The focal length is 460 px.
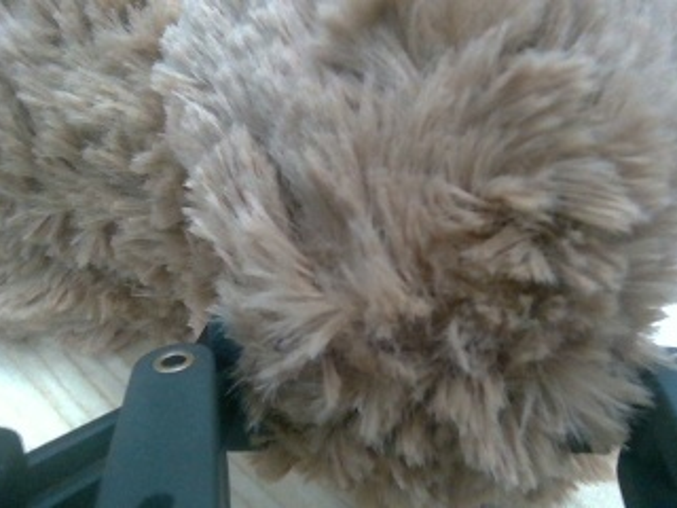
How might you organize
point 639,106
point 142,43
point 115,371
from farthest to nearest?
1. point 115,371
2. point 142,43
3. point 639,106

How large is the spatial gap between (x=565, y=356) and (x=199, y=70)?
76 millimetres

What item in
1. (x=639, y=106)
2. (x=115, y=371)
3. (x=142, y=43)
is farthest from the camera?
(x=115, y=371)

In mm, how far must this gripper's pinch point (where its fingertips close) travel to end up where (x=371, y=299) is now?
46

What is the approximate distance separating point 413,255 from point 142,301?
0.067 metres

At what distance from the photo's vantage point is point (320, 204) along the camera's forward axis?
70mm

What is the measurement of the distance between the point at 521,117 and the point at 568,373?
0.121 ft

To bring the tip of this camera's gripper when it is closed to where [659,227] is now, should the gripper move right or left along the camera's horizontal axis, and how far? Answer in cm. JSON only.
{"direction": "right", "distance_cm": 3.0}

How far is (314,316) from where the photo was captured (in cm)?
6.9

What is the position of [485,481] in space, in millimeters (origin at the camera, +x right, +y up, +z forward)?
(22, -34, 68)

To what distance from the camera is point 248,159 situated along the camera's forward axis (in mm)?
75

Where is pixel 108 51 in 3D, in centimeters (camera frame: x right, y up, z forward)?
(-4.6, 4.1, 9.4)

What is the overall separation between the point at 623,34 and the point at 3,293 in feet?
0.432

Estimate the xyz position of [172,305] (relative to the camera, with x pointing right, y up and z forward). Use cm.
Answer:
(-3.5, -1.1, 10.0)

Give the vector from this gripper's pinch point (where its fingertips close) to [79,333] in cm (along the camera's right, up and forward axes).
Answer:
(-7.7, -1.3, 0.1)

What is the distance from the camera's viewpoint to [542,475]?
6.6 cm

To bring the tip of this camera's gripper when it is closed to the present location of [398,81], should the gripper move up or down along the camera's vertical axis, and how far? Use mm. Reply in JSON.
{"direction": "up", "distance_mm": 32}

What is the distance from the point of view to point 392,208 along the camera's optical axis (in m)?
0.066

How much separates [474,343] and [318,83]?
45 millimetres

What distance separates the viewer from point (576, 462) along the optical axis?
68 mm

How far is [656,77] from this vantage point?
0.201ft

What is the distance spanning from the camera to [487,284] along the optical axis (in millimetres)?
64

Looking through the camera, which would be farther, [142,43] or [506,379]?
[142,43]

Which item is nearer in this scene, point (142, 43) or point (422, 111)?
point (422, 111)

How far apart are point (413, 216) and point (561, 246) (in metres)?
0.021

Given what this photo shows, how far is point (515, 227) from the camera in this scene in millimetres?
63
